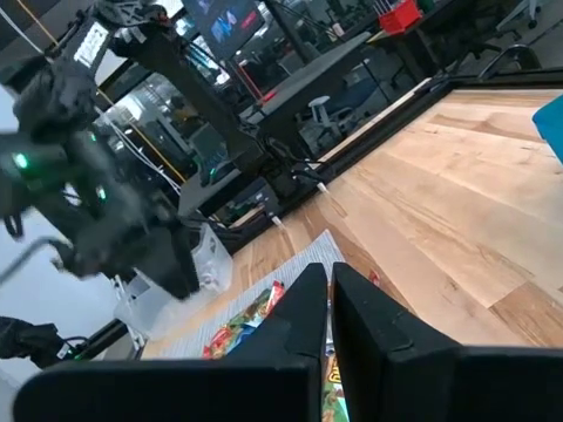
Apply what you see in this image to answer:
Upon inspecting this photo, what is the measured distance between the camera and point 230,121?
66.0 centimetres

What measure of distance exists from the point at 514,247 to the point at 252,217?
49.7cm

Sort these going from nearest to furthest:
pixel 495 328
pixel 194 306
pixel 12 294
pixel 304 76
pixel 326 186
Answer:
pixel 495 328, pixel 194 306, pixel 326 186, pixel 304 76, pixel 12 294

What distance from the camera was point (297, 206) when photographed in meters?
0.72

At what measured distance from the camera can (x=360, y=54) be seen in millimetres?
1024

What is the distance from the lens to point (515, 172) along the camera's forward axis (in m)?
0.39

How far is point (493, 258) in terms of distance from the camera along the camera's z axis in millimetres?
317

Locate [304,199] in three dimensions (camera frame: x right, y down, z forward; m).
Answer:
(0.043, -0.021, 0.716)

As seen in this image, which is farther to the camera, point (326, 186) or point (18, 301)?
point (18, 301)

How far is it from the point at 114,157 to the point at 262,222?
0.35 meters

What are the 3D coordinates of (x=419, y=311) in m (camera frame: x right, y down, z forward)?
(0.117, 0.085, 0.321)

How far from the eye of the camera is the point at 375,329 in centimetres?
6.5

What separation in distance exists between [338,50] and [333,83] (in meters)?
0.13

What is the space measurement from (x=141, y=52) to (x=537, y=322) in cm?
61.6

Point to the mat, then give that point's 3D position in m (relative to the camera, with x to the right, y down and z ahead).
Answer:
(321, 251), at (0.054, 0.054, 0.513)

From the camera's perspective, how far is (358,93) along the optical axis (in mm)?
2458

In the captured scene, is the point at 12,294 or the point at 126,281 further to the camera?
the point at 12,294

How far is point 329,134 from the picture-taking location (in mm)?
2376
